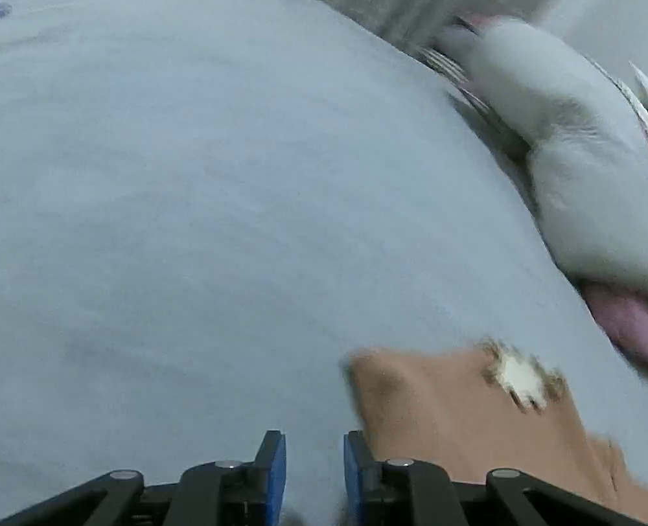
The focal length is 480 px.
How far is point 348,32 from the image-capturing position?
1.056 metres

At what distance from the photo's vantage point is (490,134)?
1.131 meters

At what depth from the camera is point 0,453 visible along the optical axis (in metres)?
0.130

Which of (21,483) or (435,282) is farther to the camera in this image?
(435,282)

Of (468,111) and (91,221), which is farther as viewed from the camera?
(468,111)

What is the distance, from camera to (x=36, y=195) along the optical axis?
0.719 ft

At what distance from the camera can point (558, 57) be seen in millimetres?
863

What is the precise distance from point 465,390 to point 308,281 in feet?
0.405

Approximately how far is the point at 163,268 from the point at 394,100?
2.106 ft

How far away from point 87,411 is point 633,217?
73.1 cm

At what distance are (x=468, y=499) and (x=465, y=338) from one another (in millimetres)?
283

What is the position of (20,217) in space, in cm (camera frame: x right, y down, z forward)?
(-15.0, -2.7, 20.5)

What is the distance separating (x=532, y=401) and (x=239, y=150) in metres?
0.300

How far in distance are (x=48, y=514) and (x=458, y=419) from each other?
0.245m

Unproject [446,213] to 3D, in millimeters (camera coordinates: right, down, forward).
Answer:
(136, -57, 526)

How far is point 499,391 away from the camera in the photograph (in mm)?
322

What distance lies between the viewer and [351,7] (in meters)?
2.080

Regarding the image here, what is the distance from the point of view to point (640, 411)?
50.9 cm

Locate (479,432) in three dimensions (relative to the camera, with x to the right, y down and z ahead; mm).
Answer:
(98, 103, 276)

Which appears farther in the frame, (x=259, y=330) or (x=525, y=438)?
(x=525, y=438)

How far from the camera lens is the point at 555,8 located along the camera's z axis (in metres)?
2.091

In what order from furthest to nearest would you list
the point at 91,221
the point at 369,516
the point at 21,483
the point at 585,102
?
the point at 585,102, the point at 91,221, the point at 21,483, the point at 369,516

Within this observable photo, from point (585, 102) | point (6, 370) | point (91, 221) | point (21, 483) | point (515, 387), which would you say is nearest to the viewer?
point (21, 483)
